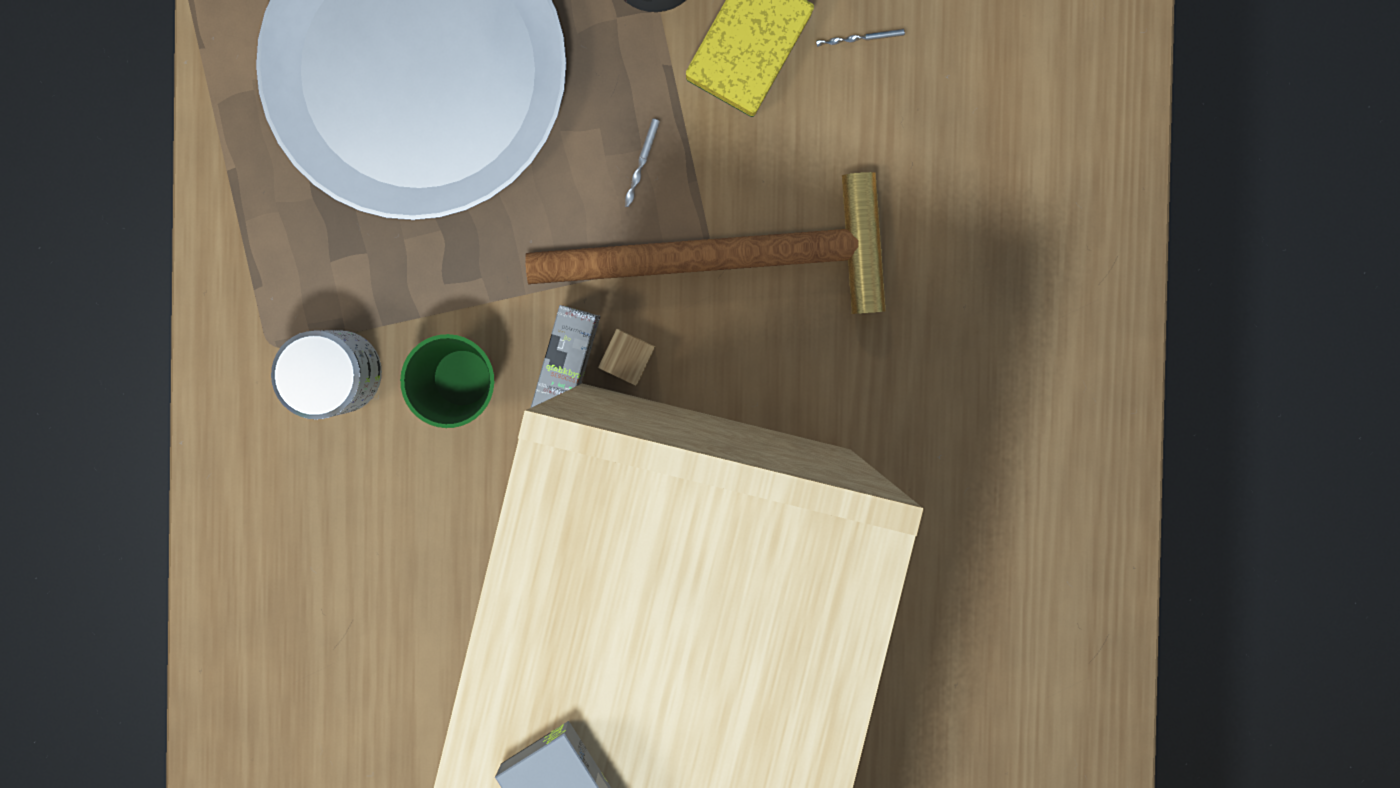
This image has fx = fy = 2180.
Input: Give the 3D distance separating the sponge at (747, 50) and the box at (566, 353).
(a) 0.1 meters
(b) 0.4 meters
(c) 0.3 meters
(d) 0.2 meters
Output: (c) 0.3 meters
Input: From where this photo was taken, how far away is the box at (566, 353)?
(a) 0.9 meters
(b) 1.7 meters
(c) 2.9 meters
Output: (b) 1.7 meters
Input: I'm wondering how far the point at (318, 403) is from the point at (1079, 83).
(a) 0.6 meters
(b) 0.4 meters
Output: (a) 0.6 meters
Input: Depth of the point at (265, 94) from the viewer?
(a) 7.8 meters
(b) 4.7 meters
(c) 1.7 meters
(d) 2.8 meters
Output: (c) 1.7 meters
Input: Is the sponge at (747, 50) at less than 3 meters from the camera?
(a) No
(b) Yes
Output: (b) Yes
